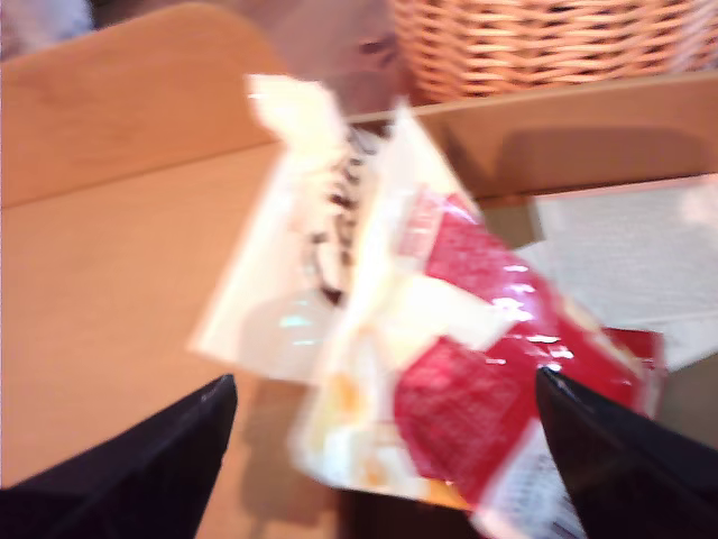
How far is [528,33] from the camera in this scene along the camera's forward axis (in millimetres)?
207

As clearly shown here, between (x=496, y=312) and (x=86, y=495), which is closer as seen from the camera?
(x=86, y=495)

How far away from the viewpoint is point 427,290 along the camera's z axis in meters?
0.15

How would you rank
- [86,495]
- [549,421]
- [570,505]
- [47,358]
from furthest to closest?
1. [47,358]
2. [570,505]
3. [549,421]
4. [86,495]

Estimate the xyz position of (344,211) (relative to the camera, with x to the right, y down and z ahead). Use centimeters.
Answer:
(-0.7, -2.1, 16.4)

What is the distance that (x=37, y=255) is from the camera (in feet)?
0.95

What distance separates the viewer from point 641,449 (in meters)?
0.09

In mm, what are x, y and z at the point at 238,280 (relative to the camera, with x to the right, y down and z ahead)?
(-40, 1, 156)

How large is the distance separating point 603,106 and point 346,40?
0.19 metres

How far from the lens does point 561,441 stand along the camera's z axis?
11.7 cm

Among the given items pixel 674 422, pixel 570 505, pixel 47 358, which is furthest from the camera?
pixel 47 358

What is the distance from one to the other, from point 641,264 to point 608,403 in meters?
0.16

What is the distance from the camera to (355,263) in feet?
0.52

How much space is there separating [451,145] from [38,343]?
0.23 meters

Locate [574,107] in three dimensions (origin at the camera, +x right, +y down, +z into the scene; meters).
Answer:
(0.090, -0.073, 0.221)

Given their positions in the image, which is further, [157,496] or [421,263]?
[421,263]

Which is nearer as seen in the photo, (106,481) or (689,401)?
(106,481)

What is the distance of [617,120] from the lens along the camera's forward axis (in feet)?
0.75

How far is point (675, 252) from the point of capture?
0.24 meters

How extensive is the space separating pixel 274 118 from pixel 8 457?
0.20m

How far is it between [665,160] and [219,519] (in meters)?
0.26

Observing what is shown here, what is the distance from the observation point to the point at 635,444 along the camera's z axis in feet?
0.30

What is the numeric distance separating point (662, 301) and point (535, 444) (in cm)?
12.2
